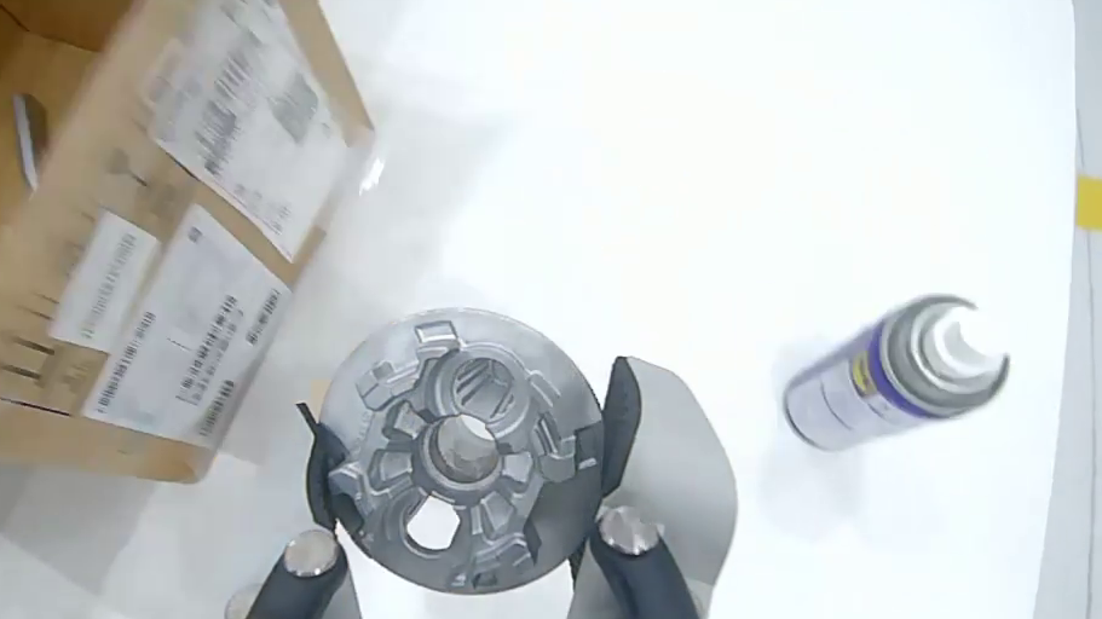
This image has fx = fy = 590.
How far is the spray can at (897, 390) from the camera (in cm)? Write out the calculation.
Actual size ≈ 3.9 cm
Edge pixels: (866, 328), (916, 427)
Size in the image = sqrt((916 - 866)^2 + (427 - 328)^2) = 111 px
Depth = focal length * actual size / size in the image = 590 * 3.9 / 111 = 20.7 cm
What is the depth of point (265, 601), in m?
0.085
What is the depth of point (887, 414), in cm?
21.5
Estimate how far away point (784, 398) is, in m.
0.291
